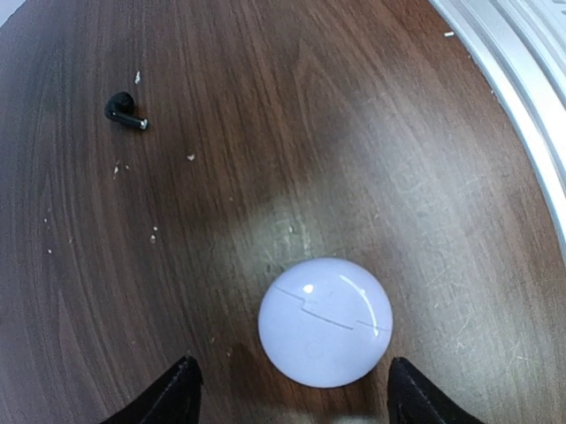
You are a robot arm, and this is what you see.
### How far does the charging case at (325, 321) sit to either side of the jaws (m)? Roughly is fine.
0.01 right

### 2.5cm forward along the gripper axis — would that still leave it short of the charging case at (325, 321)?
No

